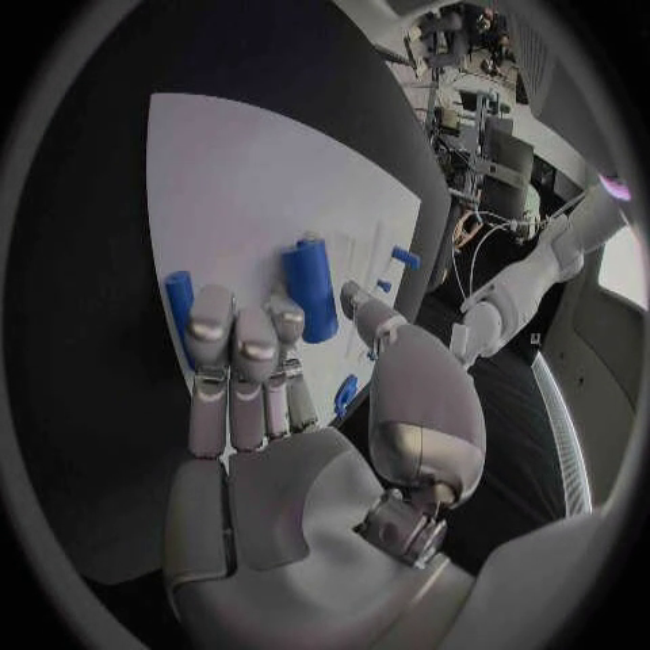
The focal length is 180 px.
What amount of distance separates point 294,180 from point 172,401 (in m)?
0.169

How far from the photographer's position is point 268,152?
0.312 ft

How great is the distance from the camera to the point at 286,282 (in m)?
0.150

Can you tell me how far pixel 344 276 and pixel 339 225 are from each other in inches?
2.04

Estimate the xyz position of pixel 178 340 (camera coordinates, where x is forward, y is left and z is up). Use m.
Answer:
(0.099, 0.095, -0.009)

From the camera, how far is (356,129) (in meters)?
0.134

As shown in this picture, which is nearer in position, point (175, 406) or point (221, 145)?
point (221, 145)

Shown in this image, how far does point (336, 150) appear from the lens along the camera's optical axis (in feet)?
0.423

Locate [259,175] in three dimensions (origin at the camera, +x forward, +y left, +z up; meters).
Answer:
(0.098, 0.039, 0.077)

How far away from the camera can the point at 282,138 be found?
0.316ft

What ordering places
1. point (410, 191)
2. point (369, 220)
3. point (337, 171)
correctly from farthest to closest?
point (410, 191), point (369, 220), point (337, 171)

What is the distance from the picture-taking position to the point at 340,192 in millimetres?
151

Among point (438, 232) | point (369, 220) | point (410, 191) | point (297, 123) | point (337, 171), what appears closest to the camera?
point (297, 123)

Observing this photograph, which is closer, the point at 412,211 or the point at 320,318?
the point at 320,318

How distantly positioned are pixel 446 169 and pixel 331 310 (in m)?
1.567

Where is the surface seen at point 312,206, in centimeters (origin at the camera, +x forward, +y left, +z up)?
(13.7, 0.6, 7.7)

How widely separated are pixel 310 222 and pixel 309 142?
2.06 inches

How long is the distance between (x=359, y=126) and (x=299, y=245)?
119mm

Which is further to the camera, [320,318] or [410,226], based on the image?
[410,226]

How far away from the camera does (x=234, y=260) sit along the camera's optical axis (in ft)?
0.364

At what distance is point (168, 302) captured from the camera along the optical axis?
87mm

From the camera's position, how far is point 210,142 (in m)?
0.070

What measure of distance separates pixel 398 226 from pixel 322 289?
8.05 inches
